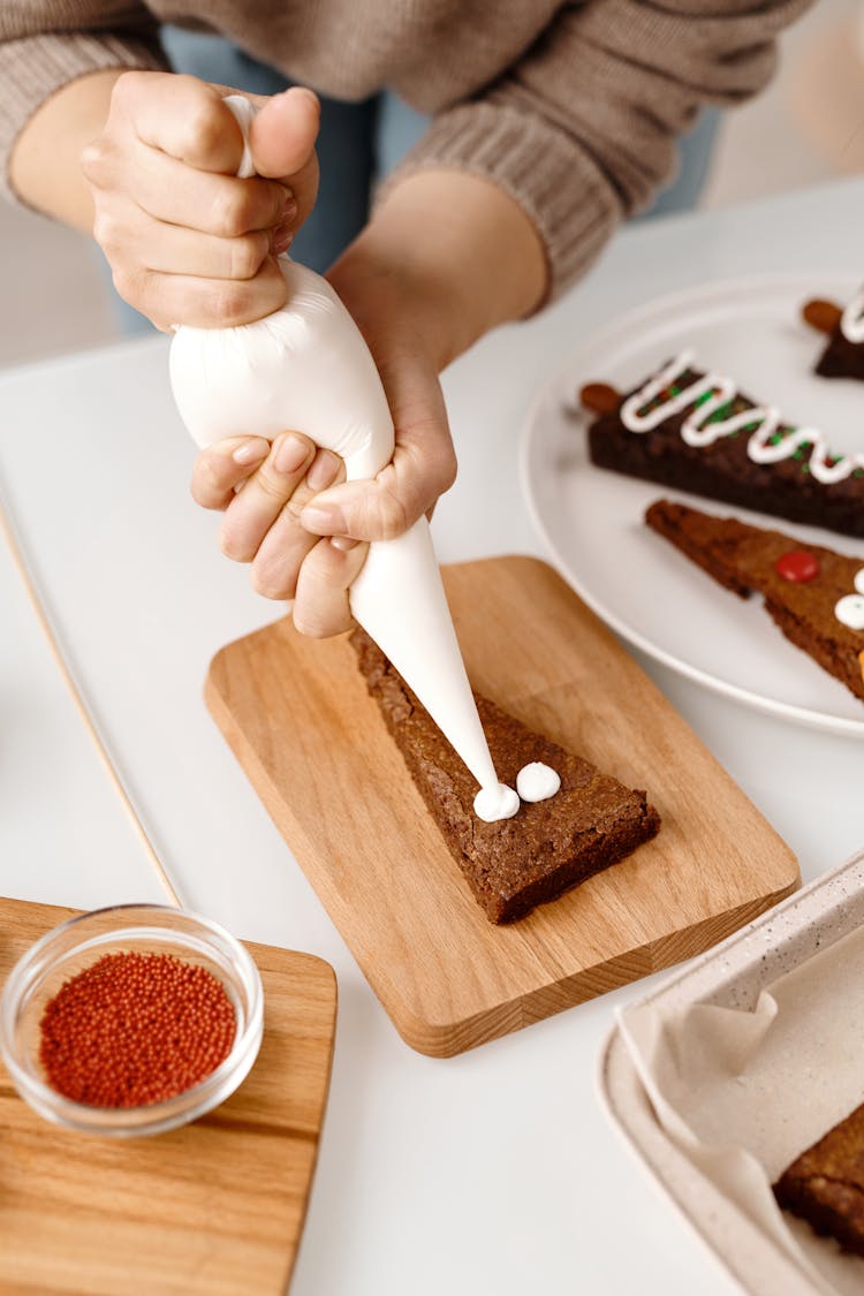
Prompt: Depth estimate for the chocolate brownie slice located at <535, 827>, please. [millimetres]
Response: 571 millimetres

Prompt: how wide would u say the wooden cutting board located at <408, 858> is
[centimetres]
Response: 15 centimetres

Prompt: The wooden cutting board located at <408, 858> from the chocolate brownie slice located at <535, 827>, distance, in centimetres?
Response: 4 centimetres

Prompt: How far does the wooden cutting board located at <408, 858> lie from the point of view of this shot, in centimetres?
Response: 58 centimetres

